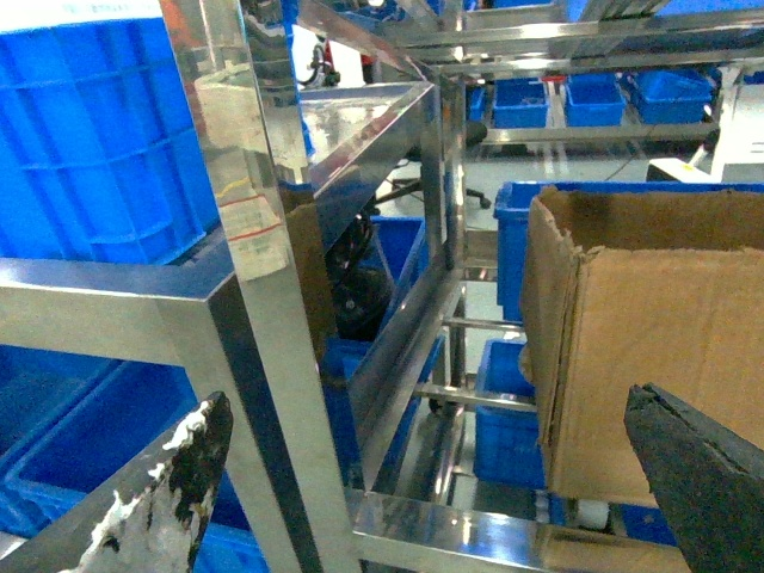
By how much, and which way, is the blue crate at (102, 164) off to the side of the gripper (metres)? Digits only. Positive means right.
-0.197
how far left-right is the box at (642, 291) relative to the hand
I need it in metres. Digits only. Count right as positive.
0.146
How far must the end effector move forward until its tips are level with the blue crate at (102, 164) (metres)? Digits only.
0.237
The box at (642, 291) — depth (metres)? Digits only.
0.298
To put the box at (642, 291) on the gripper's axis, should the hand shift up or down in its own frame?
down
